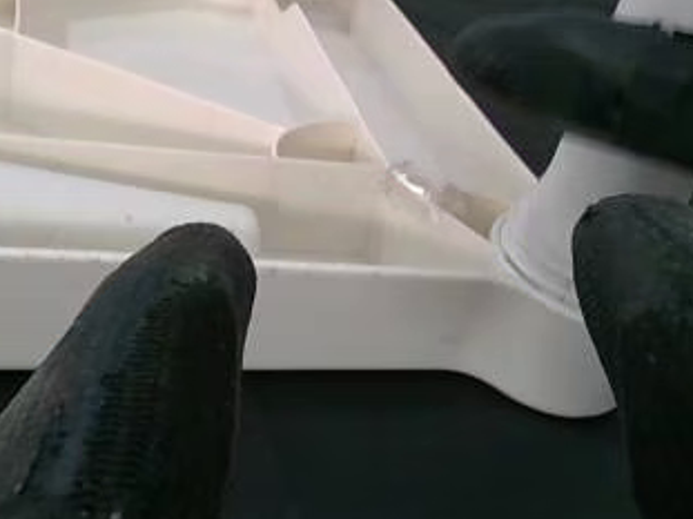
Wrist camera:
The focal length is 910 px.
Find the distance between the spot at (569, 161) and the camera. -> around 24.5 cm
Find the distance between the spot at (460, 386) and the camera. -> around 27.7 cm
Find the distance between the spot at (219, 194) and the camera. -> around 27.5 cm
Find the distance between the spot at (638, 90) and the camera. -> around 22.0 cm
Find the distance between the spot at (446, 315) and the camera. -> around 26.6 cm
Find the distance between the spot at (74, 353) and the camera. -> around 7.4 cm
